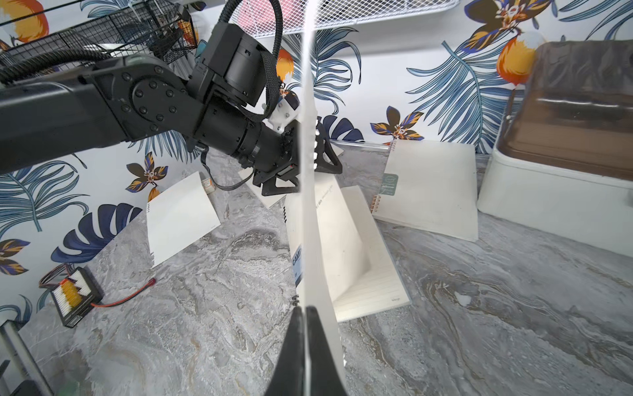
Does the gap between the lens and the spot at (426,151) exceed 36 cm?

yep

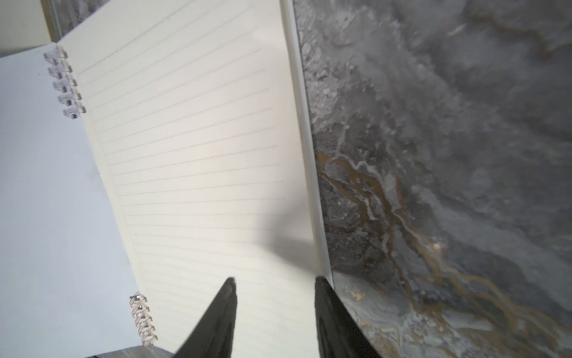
Does the gap between the lens and the cream lined page at (191,139) exceed 29 cm?

nope

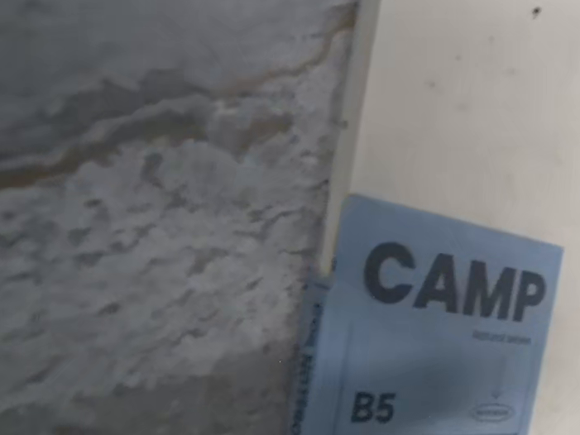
Does the gap between the lens and the spot at (140,387) exceed 6.3 cm?

yep

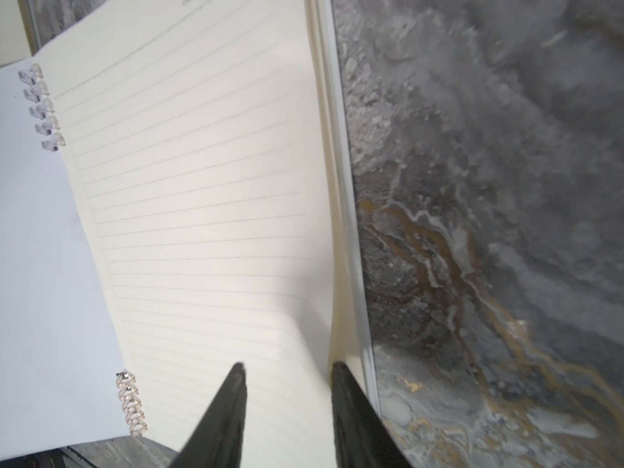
Does the gap between the lens and the top page at (190,202) exceed 23 cm?

nope

